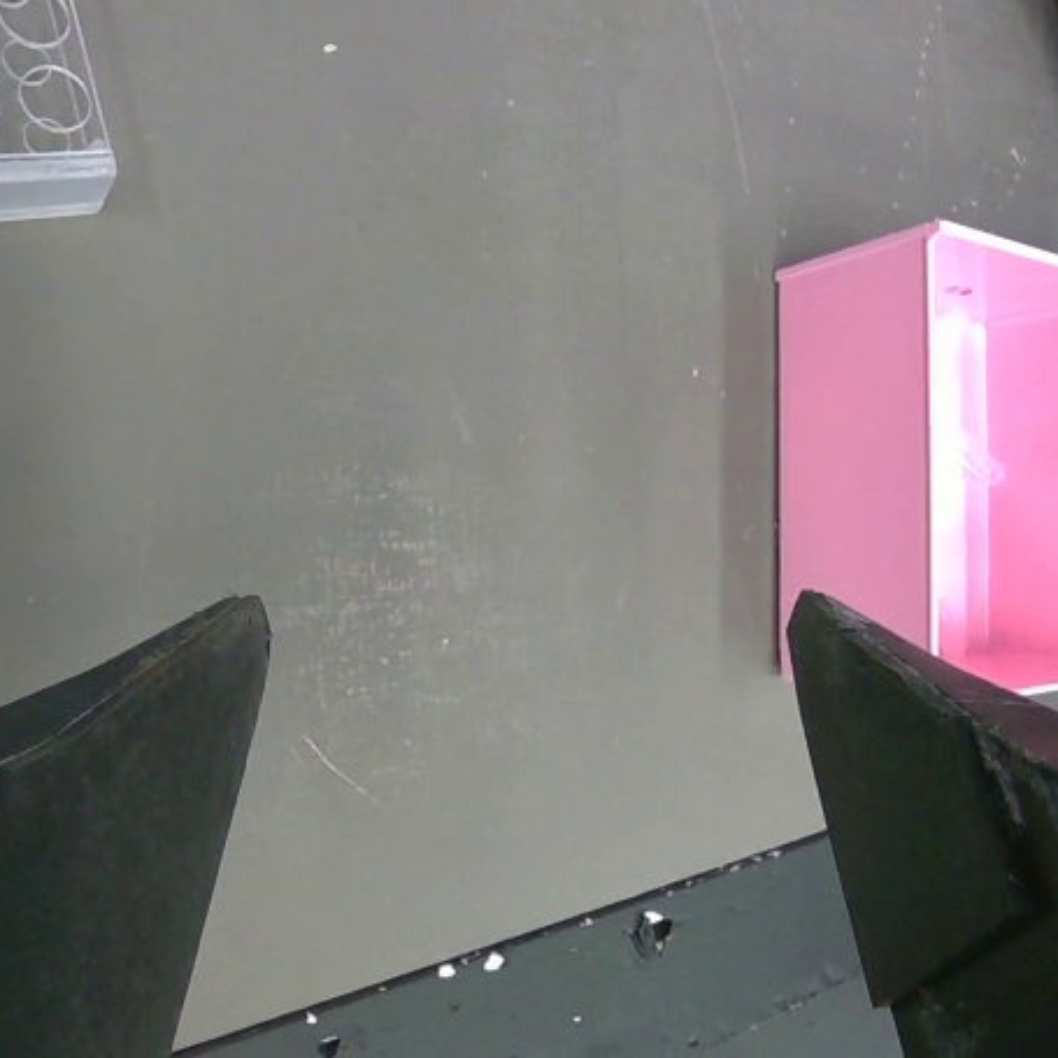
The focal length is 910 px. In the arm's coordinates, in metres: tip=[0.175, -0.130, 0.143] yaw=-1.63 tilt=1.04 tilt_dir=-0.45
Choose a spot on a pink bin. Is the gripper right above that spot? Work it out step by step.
Pink bin: at (963, 498)
Spot straight below the gripper: (280, 588)
Gap right in the picture ≈ 0.326 m
Gap up in the picture ≈ 0.032 m
Picture right, in the arm's axes = (cos(yaw), sin(yaw)) = (cos(-1.63), sin(-1.63)) = (-0.059, -0.998)
Picture up, in the arm's axes = (-sin(yaw), cos(yaw)) = (0.998, -0.059)
Move = gap right * picture right + gap up * picture up = 0.326 * (-0.059, -0.998) + 0.032 * (0.998, -0.059) = (0.013, -0.327) m
New position = tip + move = (0.175, -0.130) + (0.013, -0.327) = (0.188, -0.457) m
Length of the move = sqrt(0.013^2 + (-0.327)^2) = 0.327 m
Lined up (within 0.02 m)? 0.327 >= 0.02, so no
